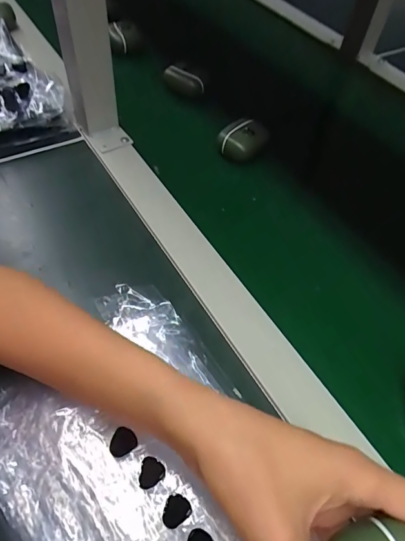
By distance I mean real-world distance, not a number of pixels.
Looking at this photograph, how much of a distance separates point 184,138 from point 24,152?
206 millimetres

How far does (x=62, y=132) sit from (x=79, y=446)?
0.332 metres

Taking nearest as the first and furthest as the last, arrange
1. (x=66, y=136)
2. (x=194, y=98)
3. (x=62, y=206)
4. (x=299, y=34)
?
(x=62, y=206), (x=66, y=136), (x=194, y=98), (x=299, y=34)

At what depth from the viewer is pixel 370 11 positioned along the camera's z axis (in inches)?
22.37

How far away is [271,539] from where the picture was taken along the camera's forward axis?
0.148 meters

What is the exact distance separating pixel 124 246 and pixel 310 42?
18.15 inches

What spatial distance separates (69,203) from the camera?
393 mm

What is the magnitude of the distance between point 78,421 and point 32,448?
0.107ft

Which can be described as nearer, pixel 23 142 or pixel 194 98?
pixel 23 142

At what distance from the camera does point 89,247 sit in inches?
17.07

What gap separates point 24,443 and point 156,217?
0.289 meters

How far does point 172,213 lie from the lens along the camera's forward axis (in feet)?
1.573

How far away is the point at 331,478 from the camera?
160 mm

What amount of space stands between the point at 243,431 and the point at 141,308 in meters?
0.163

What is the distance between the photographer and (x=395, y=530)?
0.553 ft

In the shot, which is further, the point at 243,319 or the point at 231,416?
the point at 243,319

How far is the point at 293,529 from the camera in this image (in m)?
0.149

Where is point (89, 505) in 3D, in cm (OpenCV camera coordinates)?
(-6.8, 14.1, 23.5)

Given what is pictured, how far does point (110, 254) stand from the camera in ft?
1.462

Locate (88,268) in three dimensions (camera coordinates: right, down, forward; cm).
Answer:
(-13.1, -0.3, 45.0)

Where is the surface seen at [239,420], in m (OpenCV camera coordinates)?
(0.016, 0.066, 0.172)

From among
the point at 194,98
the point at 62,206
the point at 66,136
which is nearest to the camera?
the point at 62,206

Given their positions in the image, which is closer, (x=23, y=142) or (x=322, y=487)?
(x=322, y=487)
